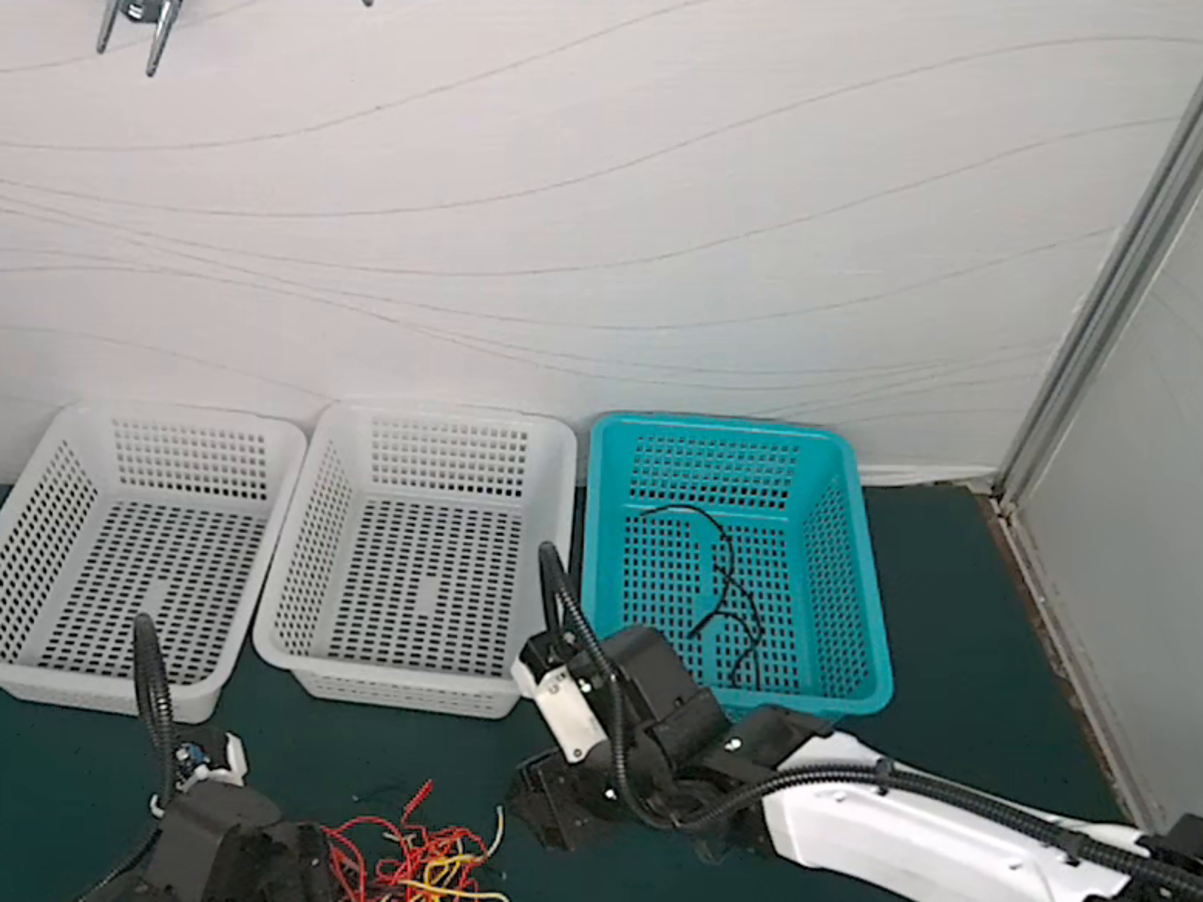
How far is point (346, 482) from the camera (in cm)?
120.3
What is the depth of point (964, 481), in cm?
127.9
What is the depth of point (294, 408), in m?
1.190
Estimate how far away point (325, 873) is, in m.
0.775
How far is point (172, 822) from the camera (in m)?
0.642
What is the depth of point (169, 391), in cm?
118.2
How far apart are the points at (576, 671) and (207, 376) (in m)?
0.610
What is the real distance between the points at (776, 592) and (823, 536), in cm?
7.3
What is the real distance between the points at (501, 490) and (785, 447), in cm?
29.8
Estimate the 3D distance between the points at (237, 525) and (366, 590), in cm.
16.9
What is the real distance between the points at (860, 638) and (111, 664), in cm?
69.8
